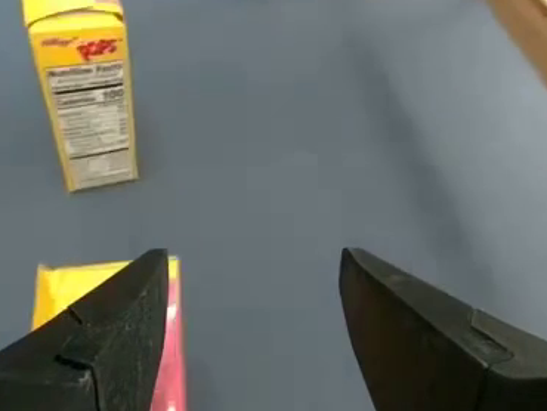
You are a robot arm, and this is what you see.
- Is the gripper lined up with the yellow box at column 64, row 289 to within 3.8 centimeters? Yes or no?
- No
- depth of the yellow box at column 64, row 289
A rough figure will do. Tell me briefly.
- Estimated at 14 centimeters.
